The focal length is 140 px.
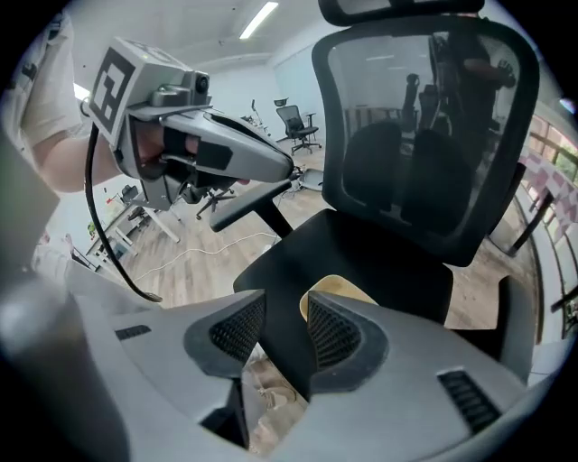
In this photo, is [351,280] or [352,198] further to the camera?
[352,198]

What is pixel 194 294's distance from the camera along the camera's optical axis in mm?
940

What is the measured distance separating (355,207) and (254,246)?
3.072 feet

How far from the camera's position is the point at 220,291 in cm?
91.5

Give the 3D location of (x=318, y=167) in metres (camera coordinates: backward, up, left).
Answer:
(-1.931, 0.899, -0.454)

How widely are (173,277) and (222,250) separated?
648 millimetres

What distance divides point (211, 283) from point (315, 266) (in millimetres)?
999

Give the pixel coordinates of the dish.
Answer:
[336, 287]

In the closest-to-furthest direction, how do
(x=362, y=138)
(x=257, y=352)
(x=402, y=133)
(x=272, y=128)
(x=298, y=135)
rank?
(x=402, y=133) → (x=362, y=138) → (x=257, y=352) → (x=298, y=135) → (x=272, y=128)

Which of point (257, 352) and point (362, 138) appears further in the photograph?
point (257, 352)

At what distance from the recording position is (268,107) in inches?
125.87

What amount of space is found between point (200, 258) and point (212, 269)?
10.31 inches

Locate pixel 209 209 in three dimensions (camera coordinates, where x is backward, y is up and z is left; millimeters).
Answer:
(-1915, 266, 1193)

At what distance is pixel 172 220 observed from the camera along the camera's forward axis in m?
2.169

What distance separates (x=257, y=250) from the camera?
3.666 feet

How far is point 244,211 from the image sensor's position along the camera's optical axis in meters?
0.332

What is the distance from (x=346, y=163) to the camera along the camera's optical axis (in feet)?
1.138

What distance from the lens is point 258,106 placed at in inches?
120.44
